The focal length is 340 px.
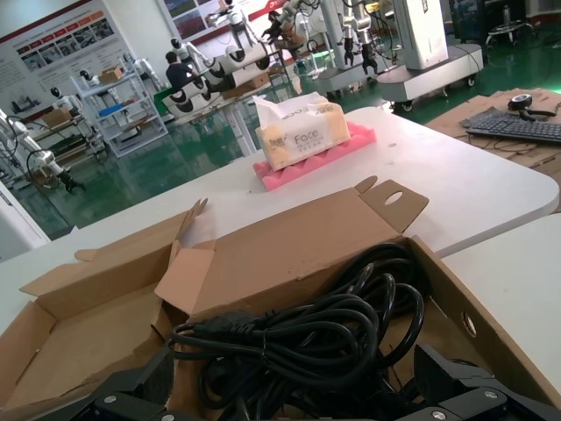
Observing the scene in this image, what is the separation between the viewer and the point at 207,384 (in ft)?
0.949

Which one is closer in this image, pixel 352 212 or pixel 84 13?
pixel 352 212

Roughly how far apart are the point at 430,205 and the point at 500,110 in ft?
4.024

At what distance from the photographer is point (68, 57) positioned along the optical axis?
5575mm

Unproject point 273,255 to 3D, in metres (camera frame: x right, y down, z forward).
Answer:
(-0.011, 0.051, 0.409)

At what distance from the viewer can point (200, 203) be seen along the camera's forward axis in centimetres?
65.8

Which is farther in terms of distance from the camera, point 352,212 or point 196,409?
point 352,212

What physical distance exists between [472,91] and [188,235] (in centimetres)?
233.8

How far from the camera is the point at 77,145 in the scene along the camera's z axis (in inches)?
223.84

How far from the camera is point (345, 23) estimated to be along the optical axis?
235.1 centimetres

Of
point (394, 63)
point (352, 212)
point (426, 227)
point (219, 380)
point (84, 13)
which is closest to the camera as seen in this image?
point (219, 380)

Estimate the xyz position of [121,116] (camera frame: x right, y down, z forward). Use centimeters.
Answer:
(-257.4, -154.3, 546.8)

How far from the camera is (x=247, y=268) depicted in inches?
15.88

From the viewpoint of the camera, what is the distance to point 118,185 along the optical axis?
13.606ft

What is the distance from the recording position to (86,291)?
518mm

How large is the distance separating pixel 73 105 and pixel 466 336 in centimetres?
661.7

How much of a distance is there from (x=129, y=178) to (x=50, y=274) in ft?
13.100

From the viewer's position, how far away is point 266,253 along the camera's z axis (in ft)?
1.382

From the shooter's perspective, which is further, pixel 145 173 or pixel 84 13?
pixel 84 13

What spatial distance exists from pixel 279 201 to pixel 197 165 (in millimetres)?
3265

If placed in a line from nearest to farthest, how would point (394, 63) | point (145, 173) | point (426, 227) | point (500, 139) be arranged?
1. point (426, 227)
2. point (500, 139)
3. point (394, 63)
4. point (145, 173)

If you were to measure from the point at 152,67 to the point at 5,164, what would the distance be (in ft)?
9.102

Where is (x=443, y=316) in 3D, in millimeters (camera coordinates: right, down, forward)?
(137, 88, 289)
